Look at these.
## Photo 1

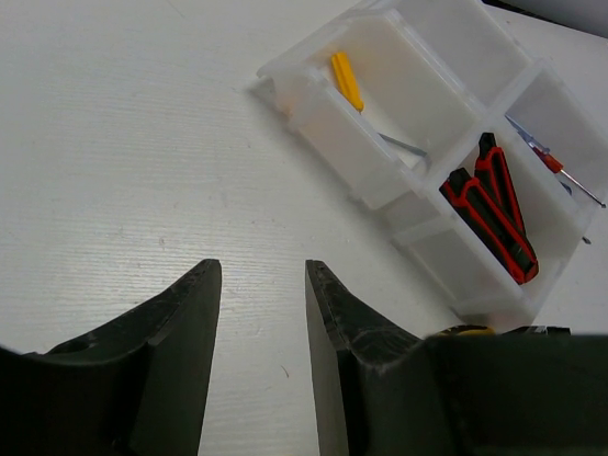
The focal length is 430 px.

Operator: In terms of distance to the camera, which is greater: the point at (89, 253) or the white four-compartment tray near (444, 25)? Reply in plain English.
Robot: It's the white four-compartment tray near (444, 25).
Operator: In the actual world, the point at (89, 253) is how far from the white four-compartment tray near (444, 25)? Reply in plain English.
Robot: My estimate is 441 mm.
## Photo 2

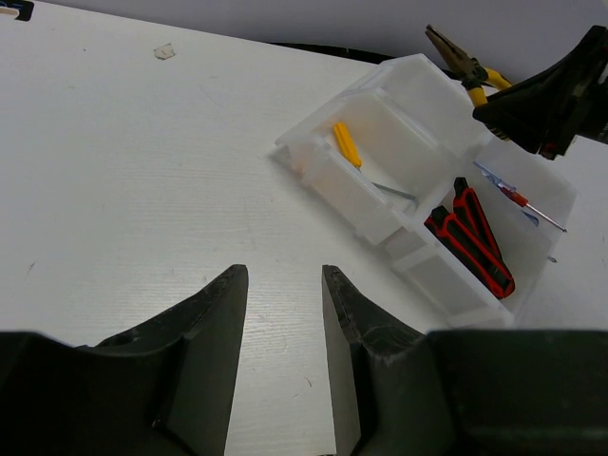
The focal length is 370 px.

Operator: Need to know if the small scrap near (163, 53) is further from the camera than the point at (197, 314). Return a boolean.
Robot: True
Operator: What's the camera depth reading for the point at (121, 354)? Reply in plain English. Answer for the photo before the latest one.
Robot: It's about 67 mm away.
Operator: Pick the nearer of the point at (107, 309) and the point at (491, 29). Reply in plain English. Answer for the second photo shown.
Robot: Looks like the point at (107, 309).
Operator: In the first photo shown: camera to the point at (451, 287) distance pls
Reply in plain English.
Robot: About 418 mm from the camera.
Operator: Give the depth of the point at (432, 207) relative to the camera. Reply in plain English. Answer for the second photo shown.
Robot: Depth: 389 mm.
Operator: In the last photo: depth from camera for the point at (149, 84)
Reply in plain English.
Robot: 454 mm or so.
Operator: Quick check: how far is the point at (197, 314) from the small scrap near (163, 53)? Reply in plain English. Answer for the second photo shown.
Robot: I get 485 mm.
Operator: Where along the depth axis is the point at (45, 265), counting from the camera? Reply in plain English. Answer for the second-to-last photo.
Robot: Roughly 305 mm.
